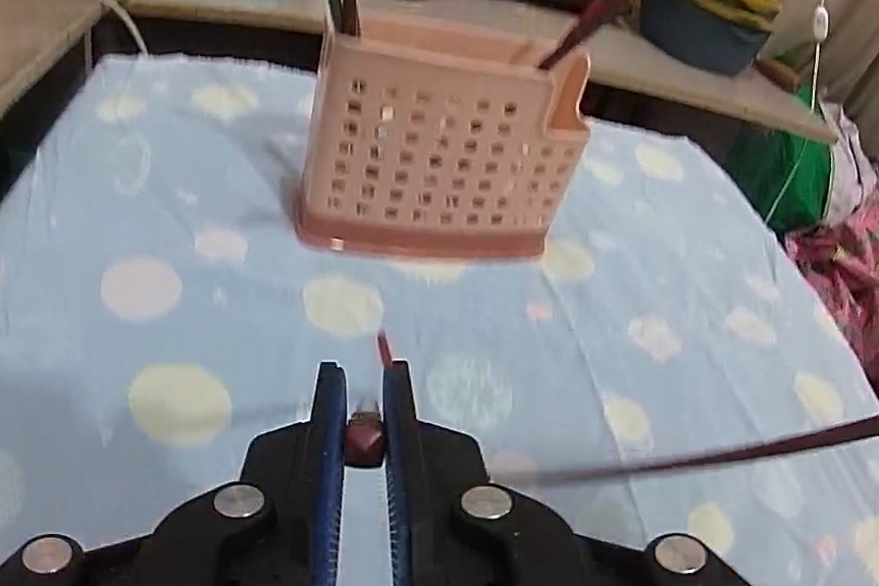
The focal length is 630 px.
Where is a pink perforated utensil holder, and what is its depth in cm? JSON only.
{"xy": [444, 146], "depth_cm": 38.2}
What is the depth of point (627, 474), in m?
0.307
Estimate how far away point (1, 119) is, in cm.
43.9
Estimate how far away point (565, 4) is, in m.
0.905
